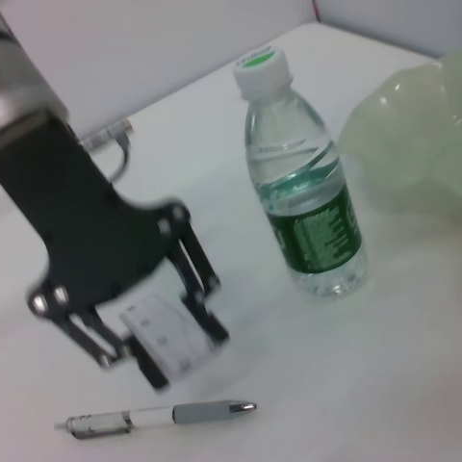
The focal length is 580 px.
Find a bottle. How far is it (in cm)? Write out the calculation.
Position in the image: (305, 207)
Endpoints: (254, 187), (339, 158)
Apparent span = √((339 - 254)² + (187 - 158)²) = 90 px
Real span ≈ 5.8 cm
Depth = focal length × real span / apparent span = 580 × 5.8 / 90 = 37.4 cm
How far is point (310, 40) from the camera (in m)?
0.823
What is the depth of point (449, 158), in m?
0.503
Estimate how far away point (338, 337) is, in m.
0.395
